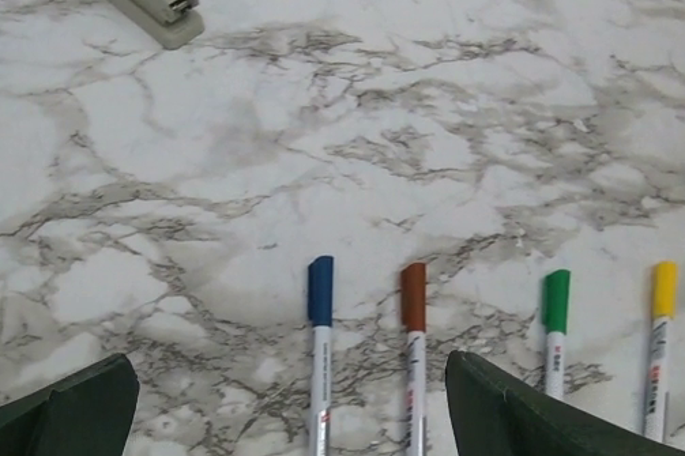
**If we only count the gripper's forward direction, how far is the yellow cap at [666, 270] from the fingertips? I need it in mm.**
145

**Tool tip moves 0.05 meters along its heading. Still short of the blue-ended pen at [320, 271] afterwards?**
Yep.

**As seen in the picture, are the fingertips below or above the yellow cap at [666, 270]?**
Below.

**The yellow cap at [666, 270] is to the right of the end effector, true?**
Yep.

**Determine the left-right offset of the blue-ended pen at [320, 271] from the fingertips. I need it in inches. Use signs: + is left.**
-0.4

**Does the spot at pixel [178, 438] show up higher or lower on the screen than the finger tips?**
Lower.

